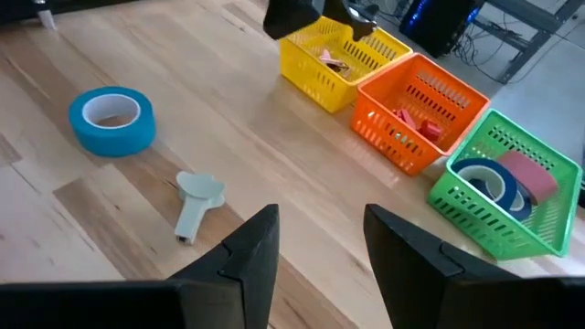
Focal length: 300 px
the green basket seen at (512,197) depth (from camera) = 27.0 cm.
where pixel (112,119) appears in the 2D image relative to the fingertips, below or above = Above.
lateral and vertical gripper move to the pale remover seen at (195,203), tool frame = Left: 8.6 cm / down: 4.6 cm.
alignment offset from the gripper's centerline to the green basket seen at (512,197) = Right: 18.6 cm / down: 6.9 cm.
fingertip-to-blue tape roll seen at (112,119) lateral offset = Left: 18.0 cm.
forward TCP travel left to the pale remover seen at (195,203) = 9.4 cm.
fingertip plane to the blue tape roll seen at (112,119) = 16.7 cm.
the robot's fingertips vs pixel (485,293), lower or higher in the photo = Higher.
